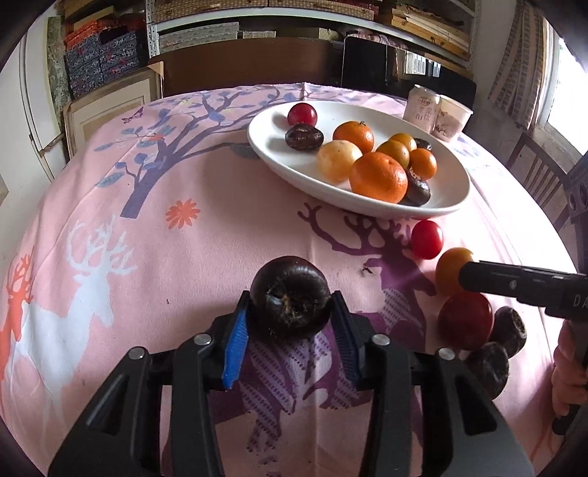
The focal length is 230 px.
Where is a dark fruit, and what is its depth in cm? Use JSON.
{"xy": [290, 295], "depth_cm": 10.4}
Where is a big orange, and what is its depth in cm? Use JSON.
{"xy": [378, 176], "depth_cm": 14.7}
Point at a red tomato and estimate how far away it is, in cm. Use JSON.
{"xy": [427, 234], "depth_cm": 14.5}
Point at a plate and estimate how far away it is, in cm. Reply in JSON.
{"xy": [270, 118], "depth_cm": 24.8}
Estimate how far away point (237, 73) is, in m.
0.816
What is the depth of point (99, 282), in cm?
12.5
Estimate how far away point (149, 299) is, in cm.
12.6
